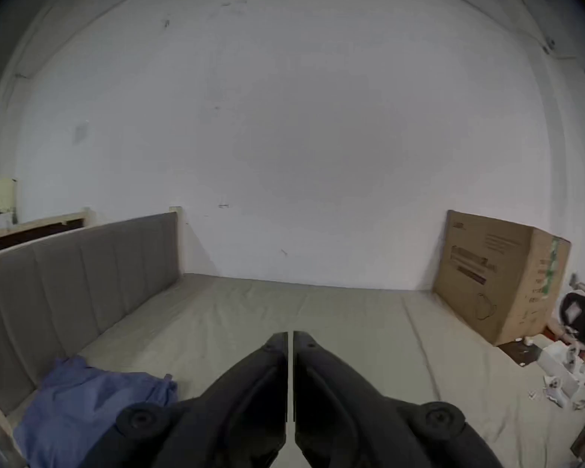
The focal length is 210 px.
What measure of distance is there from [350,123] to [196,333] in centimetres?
115.4

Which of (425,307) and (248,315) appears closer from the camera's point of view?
(248,315)

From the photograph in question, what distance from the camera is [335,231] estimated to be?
3.545 feet

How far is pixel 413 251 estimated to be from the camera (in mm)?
1082

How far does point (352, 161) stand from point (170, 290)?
1.100 metres

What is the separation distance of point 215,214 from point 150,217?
0.351 meters

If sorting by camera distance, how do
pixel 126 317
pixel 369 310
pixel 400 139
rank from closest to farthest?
pixel 126 317, pixel 369 310, pixel 400 139

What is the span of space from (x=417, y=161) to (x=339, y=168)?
45.6 centimetres

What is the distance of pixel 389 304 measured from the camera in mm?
910

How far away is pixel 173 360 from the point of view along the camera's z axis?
1.521 ft

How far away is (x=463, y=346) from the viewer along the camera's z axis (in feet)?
1.804

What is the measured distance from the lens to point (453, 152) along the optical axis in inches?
37.95

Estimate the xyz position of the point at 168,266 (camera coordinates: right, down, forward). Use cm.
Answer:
(-63.5, 16.0, 95.5)

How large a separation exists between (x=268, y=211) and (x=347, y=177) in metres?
0.436

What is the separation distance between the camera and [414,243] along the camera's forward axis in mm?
1073

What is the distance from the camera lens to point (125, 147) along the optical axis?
1.031 m

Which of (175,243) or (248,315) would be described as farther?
(175,243)

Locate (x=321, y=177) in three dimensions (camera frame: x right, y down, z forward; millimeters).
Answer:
(148, -284, 1036)

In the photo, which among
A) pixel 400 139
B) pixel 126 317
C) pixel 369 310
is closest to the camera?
pixel 126 317

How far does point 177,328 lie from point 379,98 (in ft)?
4.610

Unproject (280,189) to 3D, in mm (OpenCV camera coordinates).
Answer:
(-58, -225, 1054)

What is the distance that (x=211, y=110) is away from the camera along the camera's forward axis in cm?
98.8
